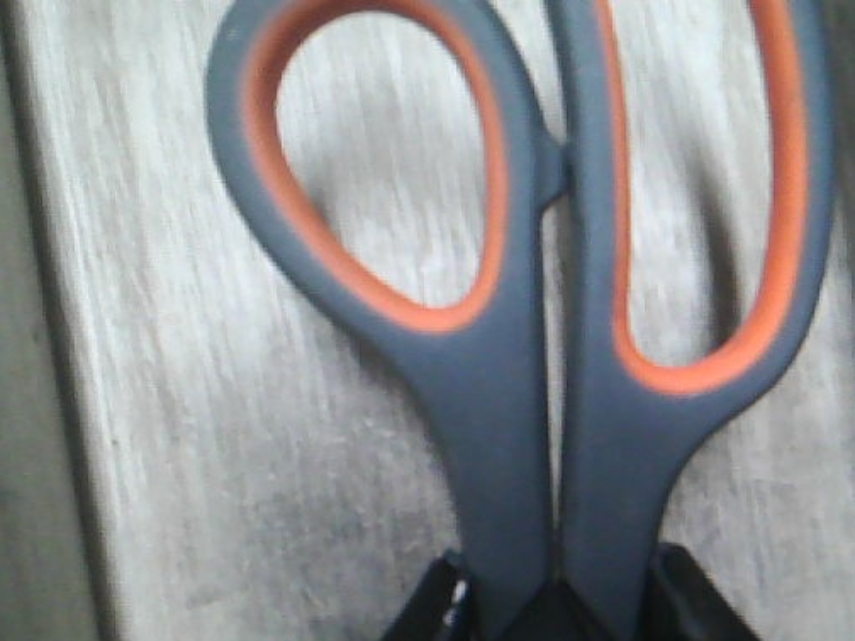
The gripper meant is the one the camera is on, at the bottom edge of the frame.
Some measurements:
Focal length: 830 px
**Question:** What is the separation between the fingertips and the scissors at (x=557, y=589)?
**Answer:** 0.3 inches

